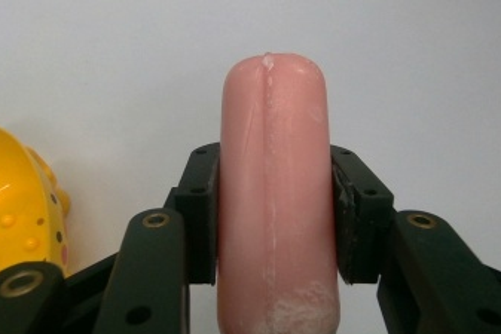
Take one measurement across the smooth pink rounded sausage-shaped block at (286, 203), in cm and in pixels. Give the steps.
Real size ≈ 3.1 cm
Endpoints: (221, 206), (332, 201)
Size in the image = √((332 - 221)² + (206 - 201)²) = 111 px
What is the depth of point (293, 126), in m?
0.090
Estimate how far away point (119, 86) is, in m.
0.251
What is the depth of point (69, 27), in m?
0.268
